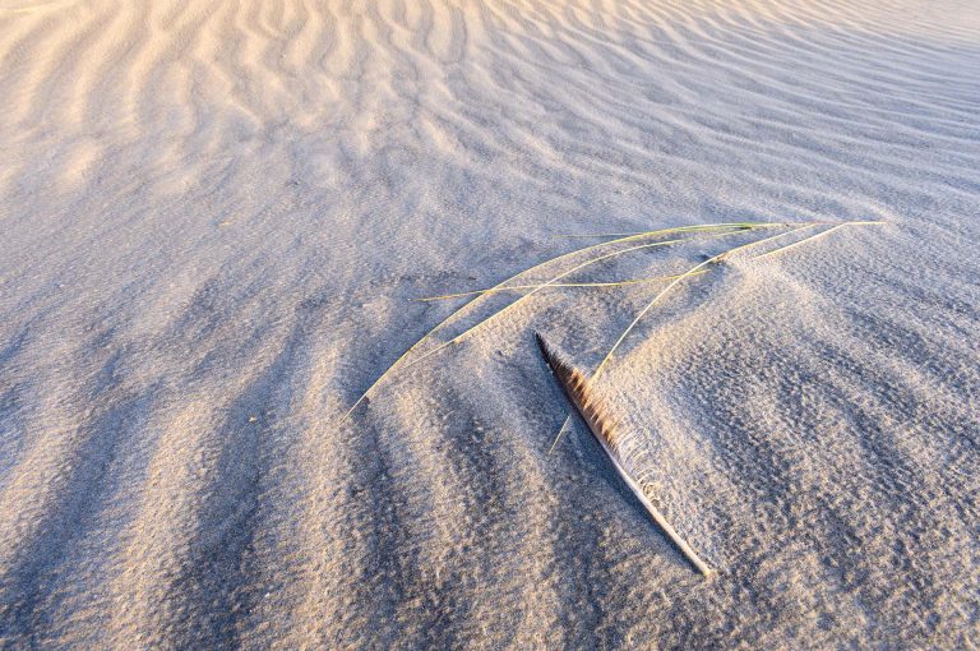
Input: Let me know the depth of the marram grass blade at pixel (532, 268).
(A) 83.9 centimeters (B) 289.7 centimeters (C) 155.9 centimeters
Output: A
Input: camera to pixel (897, 337) distance pls
(A) 38.2 centimeters (B) 72.0 centimeters
Output: B
Input: How much farther from the camera is pixel (329, 298) than pixel (24, 425)?
(A) 22.0 centimeters (B) 8.6 centimeters (C) 13.7 centimeters
Output: C
Input: Less than 110 centimeters between the lens and the feather?
(A) Yes (B) No
Output: A
